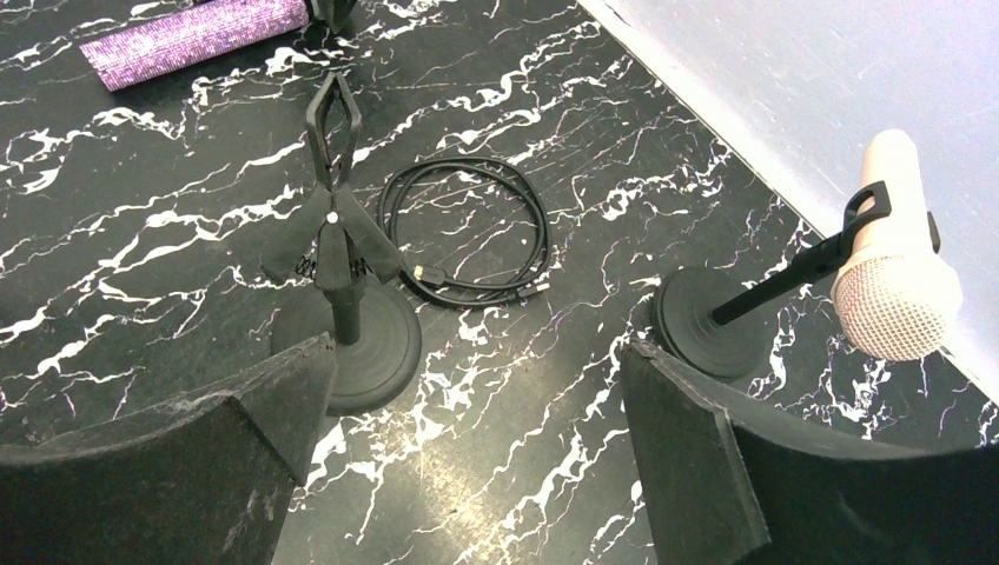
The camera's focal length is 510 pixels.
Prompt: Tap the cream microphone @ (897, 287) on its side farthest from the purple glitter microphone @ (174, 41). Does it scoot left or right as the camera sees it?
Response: left

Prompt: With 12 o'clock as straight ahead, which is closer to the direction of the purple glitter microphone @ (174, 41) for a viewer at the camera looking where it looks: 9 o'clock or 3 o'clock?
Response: 9 o'clock

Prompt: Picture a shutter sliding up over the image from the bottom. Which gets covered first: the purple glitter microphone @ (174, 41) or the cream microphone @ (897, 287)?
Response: the cream microphone

